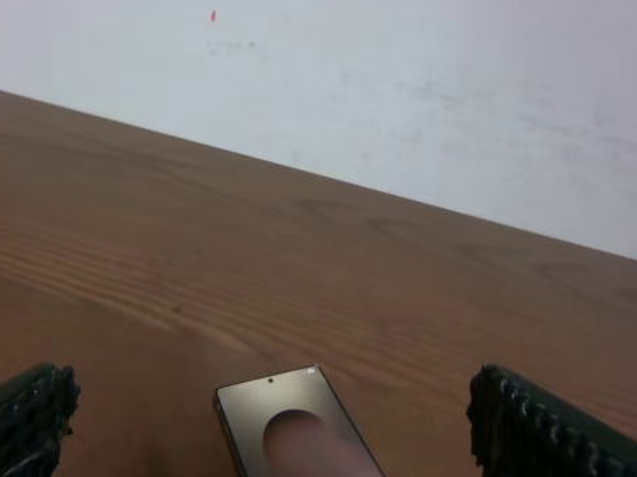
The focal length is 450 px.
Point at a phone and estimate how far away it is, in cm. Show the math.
Location: (293, 436)
Opposite edges: (230, 449), (350, 421)
Size in the image = sqrt((350 - 230)^2 + (449 - 421)^2) = 123 px
True size: about 7.6 cm
Distance from the camera = focal length * true size / size in the image = 450 * 7.6 / 123 = 27.8 cm
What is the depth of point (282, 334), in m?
0.34
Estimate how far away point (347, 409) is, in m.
0.30
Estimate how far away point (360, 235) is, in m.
0.50
